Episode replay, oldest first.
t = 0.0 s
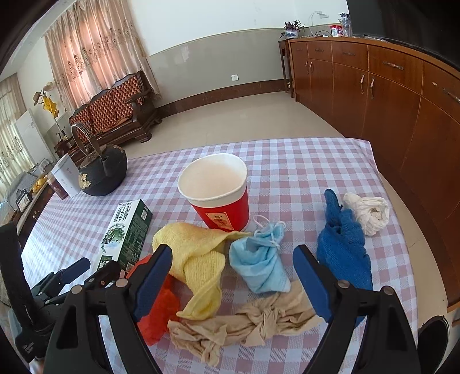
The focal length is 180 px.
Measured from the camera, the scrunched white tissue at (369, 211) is 154 millimeters away.
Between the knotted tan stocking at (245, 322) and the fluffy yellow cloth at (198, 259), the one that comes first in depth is the knotted tan stocking.
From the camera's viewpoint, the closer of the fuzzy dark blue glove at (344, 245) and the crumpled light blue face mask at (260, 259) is the fuzzy dark blue glove.
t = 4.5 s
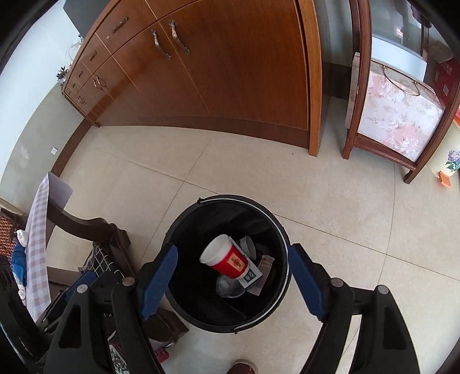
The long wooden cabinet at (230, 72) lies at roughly 415 millimeters from the camera.
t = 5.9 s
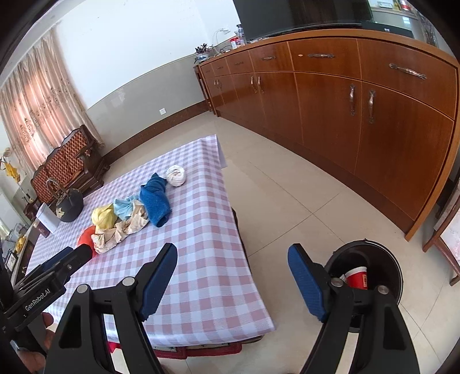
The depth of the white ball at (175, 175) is 372 millimeters.
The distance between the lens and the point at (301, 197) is 846 millimeters.
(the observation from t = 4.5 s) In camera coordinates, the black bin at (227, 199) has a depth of 316 millimeters.
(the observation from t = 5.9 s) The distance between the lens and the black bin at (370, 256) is 364 millimeters.
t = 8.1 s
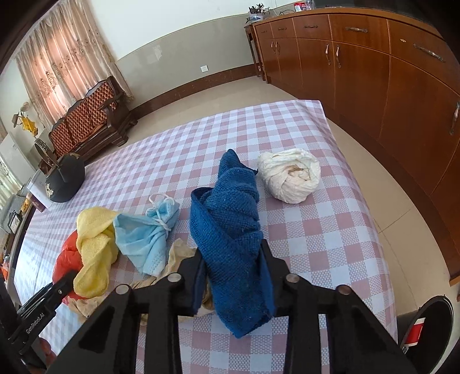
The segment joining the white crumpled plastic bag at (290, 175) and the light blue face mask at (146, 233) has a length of 130 millimeters.
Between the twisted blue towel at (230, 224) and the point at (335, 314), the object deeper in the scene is the twisted blue towel at (230, 224).
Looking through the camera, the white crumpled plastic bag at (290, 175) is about 137 millimeters away.
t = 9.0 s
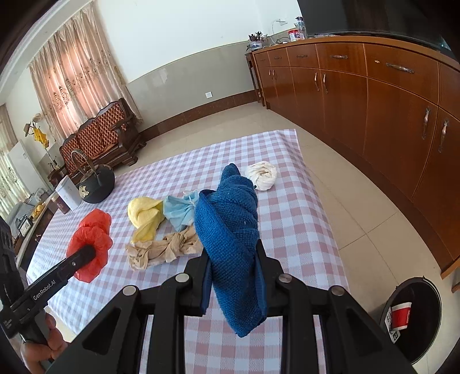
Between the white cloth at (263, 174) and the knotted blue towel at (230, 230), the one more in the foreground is the knotted blue towel.
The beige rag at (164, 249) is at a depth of 214 millimeters.
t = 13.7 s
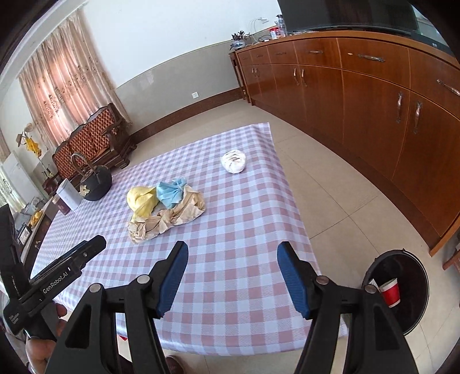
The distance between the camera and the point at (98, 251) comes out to 158 millimeters.
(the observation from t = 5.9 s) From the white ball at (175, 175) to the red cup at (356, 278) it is 567 millimeters.
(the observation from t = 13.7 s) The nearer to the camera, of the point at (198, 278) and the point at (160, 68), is the point at (198, 278).
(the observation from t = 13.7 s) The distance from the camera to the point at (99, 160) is 1749 millimeters.
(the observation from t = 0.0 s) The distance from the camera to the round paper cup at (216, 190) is 162 millimeters.
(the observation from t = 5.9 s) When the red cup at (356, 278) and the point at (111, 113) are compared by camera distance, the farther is the point at (111, 113).
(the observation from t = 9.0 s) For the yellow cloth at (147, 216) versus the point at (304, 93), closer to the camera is the yellow cloth at (147, 216).
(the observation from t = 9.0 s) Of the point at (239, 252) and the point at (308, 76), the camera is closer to the point at (239, 252).
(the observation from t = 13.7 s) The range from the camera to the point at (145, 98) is 2053 millimeters.
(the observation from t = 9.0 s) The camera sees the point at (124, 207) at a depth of 384 millimeters.
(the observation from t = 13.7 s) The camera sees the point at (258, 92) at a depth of 1673 millimeters.
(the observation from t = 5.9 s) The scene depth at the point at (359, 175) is 669 millimeters.
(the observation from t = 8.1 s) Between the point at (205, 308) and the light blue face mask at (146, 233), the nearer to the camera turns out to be the point at (205, 308).
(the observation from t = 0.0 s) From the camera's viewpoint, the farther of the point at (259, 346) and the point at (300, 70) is the point at (300, 70).
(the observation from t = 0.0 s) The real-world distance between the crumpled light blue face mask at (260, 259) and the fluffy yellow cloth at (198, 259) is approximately 55 millimeters.
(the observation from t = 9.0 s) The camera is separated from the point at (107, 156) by 1765 millimeters.
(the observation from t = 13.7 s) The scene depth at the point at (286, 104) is 1282 millimeters.
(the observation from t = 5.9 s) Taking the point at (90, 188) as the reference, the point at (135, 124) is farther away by 432 millimeters.
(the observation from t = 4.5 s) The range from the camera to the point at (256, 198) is 570 millimeters.
